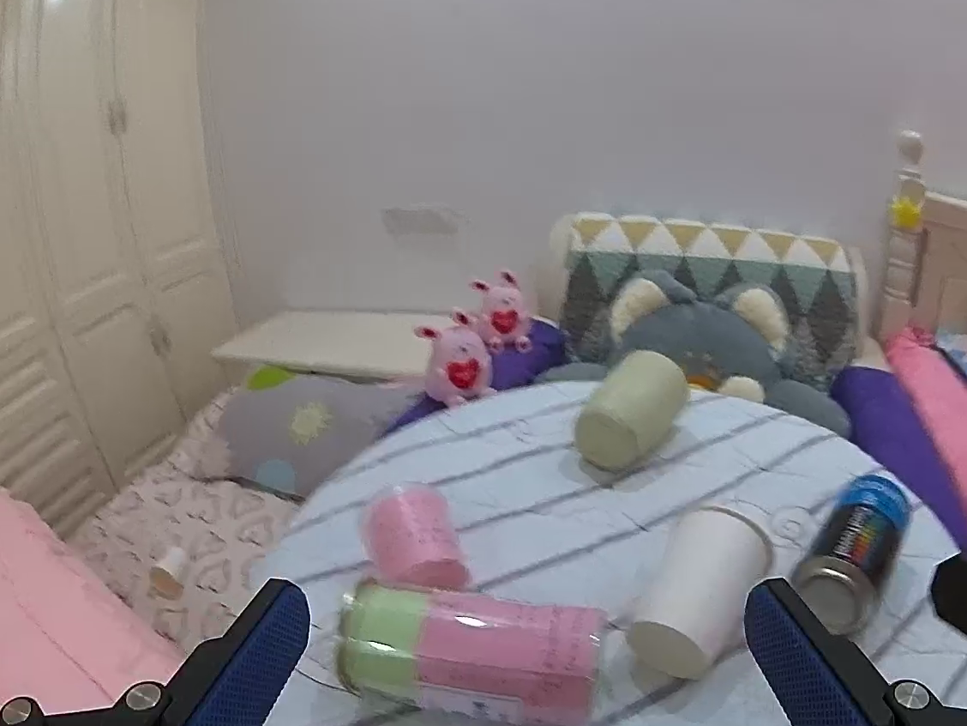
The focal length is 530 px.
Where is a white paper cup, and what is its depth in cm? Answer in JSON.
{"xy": [689, 619], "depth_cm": 25.7}
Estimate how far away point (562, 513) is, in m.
0.413
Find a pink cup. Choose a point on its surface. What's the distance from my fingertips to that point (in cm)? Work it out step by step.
Where the fingertips would meet: at (522, 568), depth ≈ 13.1 cm
Pink cup: at (408, 530), depth ≈ 32.3 cm
Ahead = object depth − fingertip depth = 32.3 − 13.1 = 19.2 cm
Right of the fingertips ≈ -7.2 cm
Down from the fingertips ≈ 2.8 cm
Distance = √(ahead² + right² + down²) = √(19.2² + (-7.2)² + 2.8²) = 20.7 cm
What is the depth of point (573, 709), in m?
0.226
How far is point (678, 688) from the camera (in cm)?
26.8
